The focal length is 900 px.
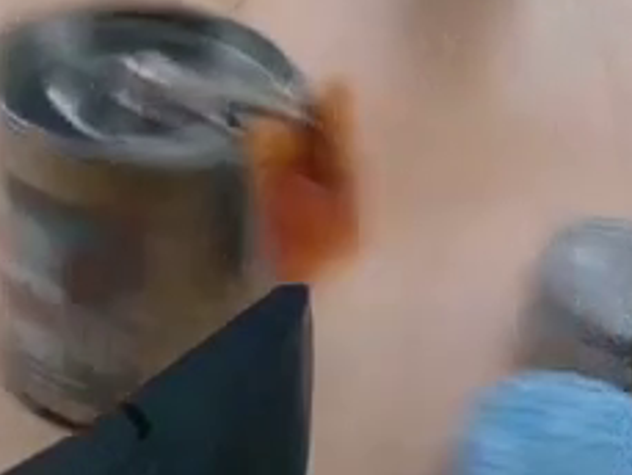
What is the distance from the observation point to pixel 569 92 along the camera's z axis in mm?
438

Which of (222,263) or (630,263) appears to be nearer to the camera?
(222,263)

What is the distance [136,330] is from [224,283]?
24 millimetres

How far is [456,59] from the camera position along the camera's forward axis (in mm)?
445

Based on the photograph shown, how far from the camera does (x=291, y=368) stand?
0.09 meters

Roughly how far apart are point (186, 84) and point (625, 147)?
0.25 meters

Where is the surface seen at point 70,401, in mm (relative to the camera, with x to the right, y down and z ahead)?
(-62, 42, 241)

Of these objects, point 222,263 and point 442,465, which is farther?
point 442,465

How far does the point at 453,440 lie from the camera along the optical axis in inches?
10.34

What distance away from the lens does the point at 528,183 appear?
36.9 centimetres

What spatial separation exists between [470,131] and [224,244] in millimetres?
207

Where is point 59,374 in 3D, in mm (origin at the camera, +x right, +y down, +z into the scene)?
(-64, 34, 236)

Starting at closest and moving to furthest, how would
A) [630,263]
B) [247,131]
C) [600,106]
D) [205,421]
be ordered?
[205,421], [247,131], [630,263], [600,106]

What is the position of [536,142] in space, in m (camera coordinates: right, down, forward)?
(0.100, -0.043, 0.395)

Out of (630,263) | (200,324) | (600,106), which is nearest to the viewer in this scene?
(200,324)

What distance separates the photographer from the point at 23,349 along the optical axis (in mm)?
239

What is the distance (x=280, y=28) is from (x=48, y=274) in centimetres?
25.3

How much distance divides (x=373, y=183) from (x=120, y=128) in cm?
16.2

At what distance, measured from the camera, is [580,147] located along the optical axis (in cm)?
39.7

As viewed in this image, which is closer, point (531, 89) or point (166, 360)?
point (166, 360)

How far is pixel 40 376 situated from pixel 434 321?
0.409 feet

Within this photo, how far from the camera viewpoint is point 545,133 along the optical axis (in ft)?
1.32

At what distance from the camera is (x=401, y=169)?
36.2 cm
